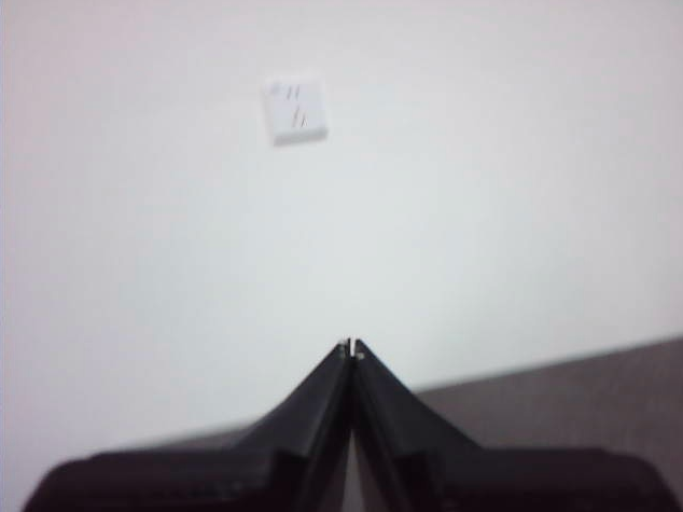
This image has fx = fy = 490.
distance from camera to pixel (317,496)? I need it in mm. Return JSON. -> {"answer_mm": 84}
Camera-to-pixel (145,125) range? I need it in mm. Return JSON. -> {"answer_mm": 737}
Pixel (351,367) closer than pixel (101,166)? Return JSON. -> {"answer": true}
